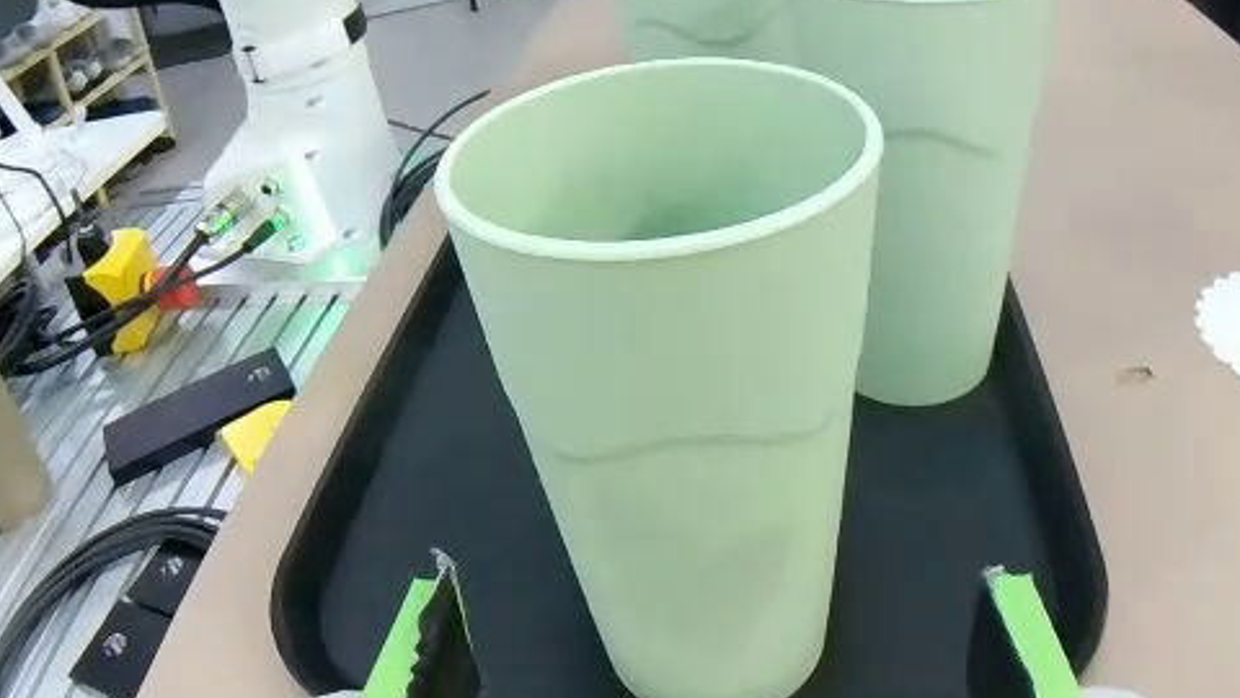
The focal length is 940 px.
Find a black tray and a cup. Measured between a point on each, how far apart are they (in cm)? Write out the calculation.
Black tray: pixel (964, 487), depth ≈ 30.8 cm
Cup: pixel (654, 389), depth ≈ 16.4 cm
Gap in the image plane ≈ 10.5 cm
Depth gap = 30.8 − 16.4 = 14.4 cm
Straight-line distance = √(gap in the image plane² + depth gap²) = √(10.5² + 14.4²) = 17.8 cm
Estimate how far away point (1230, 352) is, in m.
0.357
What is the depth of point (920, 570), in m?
0.283
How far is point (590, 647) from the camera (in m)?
0.269
